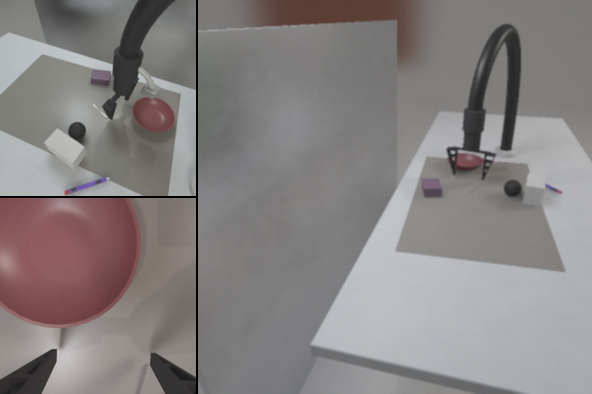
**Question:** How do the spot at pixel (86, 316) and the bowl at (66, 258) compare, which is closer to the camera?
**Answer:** spot at pixel (86, 316)

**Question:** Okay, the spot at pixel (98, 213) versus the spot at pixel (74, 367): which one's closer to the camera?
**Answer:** spot at pixel (98, 213)

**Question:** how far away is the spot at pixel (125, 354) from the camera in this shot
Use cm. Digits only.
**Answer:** 14.8

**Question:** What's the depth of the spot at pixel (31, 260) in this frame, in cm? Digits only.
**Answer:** 13.5

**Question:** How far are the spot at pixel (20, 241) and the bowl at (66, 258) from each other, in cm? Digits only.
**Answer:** 4.5

